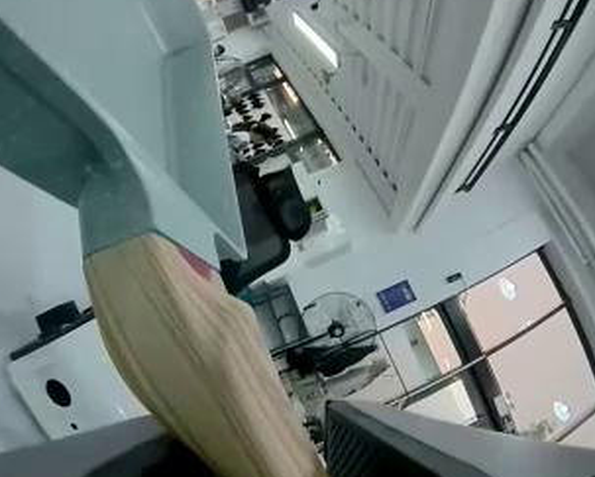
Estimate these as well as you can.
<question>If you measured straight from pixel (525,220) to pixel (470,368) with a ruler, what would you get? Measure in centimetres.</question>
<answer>235.3 centimetres.</answer>
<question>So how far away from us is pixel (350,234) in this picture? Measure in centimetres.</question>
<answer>412.9 centimetres.</answer>
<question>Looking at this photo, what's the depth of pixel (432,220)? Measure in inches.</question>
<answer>160.2 inches.</answer>
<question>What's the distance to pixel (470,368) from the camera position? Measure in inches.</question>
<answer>139.4 inches.</answer>
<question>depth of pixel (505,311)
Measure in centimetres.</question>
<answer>375.6 centimetres.</answer>
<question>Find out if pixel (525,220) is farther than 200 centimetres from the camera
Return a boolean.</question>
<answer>True</answer>
